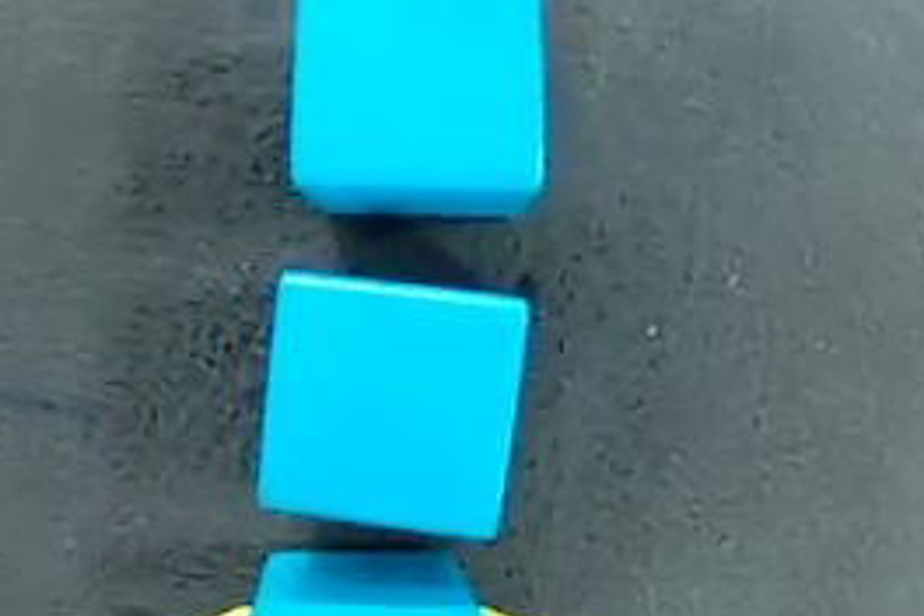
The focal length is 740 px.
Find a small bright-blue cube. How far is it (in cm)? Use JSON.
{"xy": [418, 89], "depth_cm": 8.7}
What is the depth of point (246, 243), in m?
0.12
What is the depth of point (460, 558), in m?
0.12
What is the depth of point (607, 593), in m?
0.12
